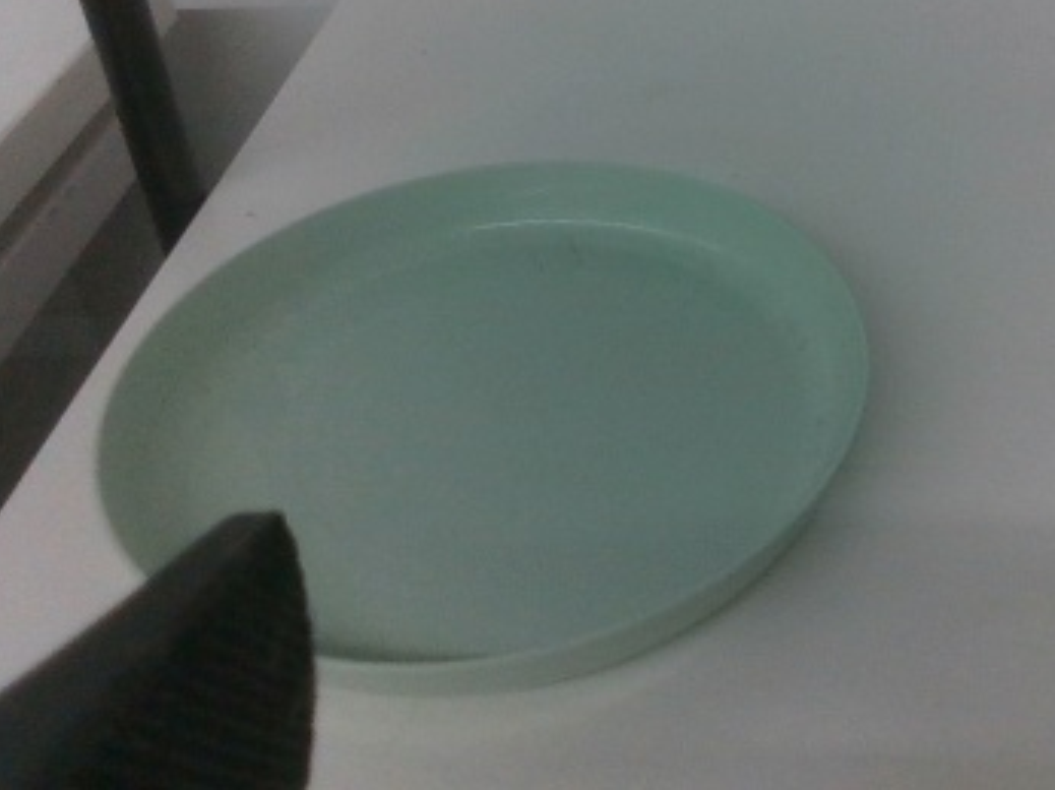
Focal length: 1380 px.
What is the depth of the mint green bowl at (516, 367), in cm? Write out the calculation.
Real span ≈ 18.2 cm
Edge pixels: (105, 428), (855, 428)
Span in pixels = 855 − 105 = 750 px
Depth = focal length × real span / span in pixels = 1380 × 18.2 / 750 = 33.5 cm
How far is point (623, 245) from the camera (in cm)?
41.2
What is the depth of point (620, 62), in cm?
52.8
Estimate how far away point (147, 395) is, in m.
0.35
